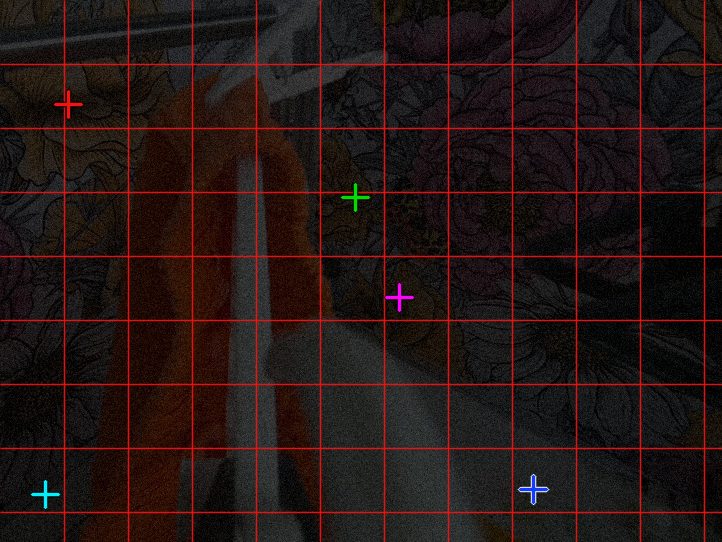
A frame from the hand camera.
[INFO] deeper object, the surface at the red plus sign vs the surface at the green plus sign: the surface at the green plus sign
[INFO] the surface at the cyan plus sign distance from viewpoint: 545 mm
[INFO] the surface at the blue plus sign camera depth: 702 mm
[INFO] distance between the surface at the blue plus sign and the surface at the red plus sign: 776 mm
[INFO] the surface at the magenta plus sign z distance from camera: 916 mm
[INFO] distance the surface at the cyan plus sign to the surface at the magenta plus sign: 670 mm
